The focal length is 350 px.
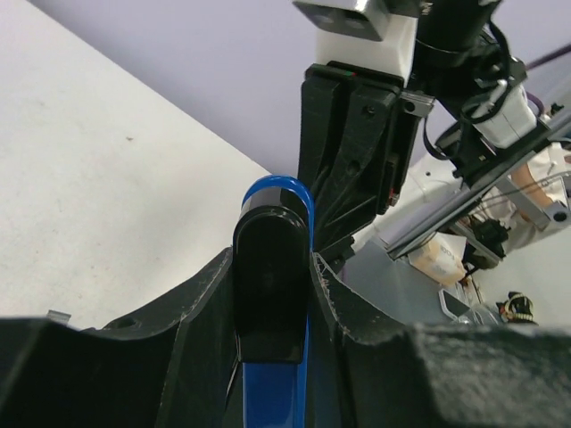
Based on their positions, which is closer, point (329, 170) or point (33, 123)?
point (329, 170)

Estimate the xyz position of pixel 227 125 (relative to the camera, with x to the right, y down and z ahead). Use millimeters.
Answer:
(-130, -217, 820)

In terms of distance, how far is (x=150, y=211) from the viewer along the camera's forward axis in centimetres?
56.1

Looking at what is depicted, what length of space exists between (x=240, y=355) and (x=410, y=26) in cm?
17.9

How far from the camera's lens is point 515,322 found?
239.8 centimetres

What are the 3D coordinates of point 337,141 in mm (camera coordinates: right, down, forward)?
(34, -49, 224)

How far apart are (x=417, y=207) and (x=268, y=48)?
0.437 metres

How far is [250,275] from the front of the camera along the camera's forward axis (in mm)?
123

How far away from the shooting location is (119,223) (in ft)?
1.694

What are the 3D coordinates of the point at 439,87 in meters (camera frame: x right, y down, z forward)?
(0.118, -0.098, 0.263)

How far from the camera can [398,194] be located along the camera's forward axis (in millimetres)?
256

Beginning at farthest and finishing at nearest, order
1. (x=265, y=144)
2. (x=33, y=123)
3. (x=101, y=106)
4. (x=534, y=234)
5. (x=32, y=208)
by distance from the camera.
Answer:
(x=534, y=234), (x=265, y=144), (x=101, y=106), (x=33, y=123), (x=32, y=208)

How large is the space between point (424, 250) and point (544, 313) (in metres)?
2.093

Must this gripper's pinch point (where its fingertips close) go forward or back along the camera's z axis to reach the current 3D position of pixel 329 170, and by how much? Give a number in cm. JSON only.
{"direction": "forward", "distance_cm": 7.8}

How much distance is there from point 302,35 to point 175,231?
1.472 ft

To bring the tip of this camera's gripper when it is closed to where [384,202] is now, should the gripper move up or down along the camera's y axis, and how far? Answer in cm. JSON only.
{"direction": "up", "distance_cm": 2.8}

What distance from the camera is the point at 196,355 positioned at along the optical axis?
0.260ft

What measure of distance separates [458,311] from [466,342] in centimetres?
97.5

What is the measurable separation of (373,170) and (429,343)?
0.677 feet

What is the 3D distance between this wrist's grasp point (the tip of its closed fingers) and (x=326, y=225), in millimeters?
83

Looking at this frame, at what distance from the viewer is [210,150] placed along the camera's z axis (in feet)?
2.458

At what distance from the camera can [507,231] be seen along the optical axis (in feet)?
4.521

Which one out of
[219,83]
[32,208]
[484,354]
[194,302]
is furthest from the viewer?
[219,83]

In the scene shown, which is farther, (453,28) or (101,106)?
(101,106)

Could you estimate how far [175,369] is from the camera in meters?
0.064

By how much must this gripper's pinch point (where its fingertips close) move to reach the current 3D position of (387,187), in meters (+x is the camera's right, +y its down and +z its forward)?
(0.076, -0.038, 0.090)

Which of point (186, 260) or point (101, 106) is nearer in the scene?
point (186, 260)
